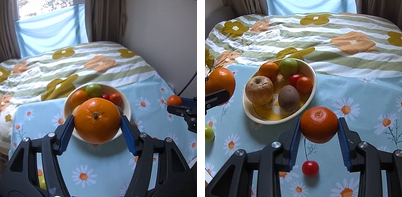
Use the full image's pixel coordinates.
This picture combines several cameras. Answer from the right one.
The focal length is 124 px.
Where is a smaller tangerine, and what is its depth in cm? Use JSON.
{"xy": [319, 124], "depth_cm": 10.3}
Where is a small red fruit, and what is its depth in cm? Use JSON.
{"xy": [295, 79], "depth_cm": 29.9}
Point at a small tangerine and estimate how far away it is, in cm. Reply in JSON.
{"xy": [304, 84], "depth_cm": 27.7}
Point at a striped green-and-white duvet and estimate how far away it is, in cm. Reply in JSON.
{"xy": [337, 43], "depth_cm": 71.8}
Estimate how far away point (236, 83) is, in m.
0.363
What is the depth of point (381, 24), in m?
0.865
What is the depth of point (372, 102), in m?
0.273
